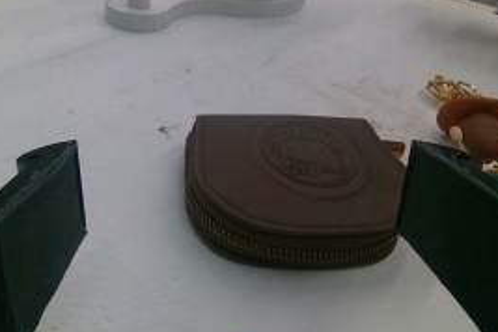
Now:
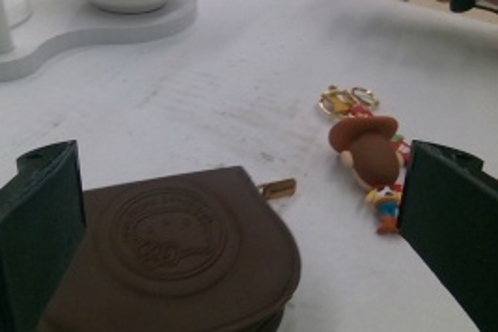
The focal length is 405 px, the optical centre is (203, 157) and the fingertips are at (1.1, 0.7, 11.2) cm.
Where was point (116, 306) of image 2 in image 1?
[270, 195]
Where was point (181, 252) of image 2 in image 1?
[320, 169]
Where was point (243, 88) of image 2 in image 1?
[351, 68]
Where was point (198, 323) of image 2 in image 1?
[337, 220]
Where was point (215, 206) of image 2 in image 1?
[345, 143]
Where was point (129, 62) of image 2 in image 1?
[246, 32]
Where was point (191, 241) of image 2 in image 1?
[327, 163]
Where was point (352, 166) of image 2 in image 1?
[460, 139]
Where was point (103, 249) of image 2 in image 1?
[256, 155]
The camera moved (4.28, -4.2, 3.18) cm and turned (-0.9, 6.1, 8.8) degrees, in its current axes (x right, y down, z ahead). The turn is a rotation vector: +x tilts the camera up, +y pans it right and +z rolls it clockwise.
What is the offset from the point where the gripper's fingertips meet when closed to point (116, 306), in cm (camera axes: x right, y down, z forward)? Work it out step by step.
Match in image 1: (270, 195)
Lens distortion: small
Corrected for the turn = (270, 195) rotated by (0.9, -6.1, -8.8) degrees = (231, 181)
Disparity in y = 181 - 306 = -125 px
Pixels from centre = 181 - 157 = 24 px
Depth = (focal length · move down - pixels from centre · move ahead) / disparity = (405 · (-4.2) - 24 · 3.18) / (-125) = (-1701 - 76.32) / (-125) = -1777.32 / (-125) = 14.2 cm
Right of the camera = (x - centre x) · depth / focal length = (116 - 203) · 14.2 / 405 = -3.1 cm
Down from the camera = (y - centre y) · depth / focal length = (306 - 157) · 14.2 / 405 = 5.2 cm
From the fingertips = (right, down, depth) - fingertips = (-3.1, 5.2, 14.2) - (1.1, 0.7, 11.2) = (-4.2, 4.5, 3.0) cm
Between the fingers? no
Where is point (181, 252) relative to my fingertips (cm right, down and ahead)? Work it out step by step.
Match in image 1: (320, 169)
Lens distortion: small
Corrected for the turn = (320, 169) rotated by (0.9, -6.1, -8.8) degrees = (275, 148)
Disparity in y = 148 - 252 = -104 px
Pixels from centre = 148 - 157 = -9 px
Depth = (focal length · move down - pixels from centre · move ahead) / disparity = (405 · (-4.2) - (-9) · 3.18) / (-104) = (-1701 - (-28.62)) / (-104) = -1672.38 / (-104) = 16.1 cm
Right of the camera = (x - centre x) · depth / focal length = (181 - 203) · 16.1 / 405 = -0.9 cm
Down from the camera = (y - centre y) · depth / focal length = (252 - 157) · 16.1 / 405 = 3.8 cm
From the fingertips = (right, down, depth) - fingertips = (-0.9, 3.8, 16.1) - (1.1, 0.7, 11.2) = (-2.0, 3.1, 4.9) cm
Between the fingers? no
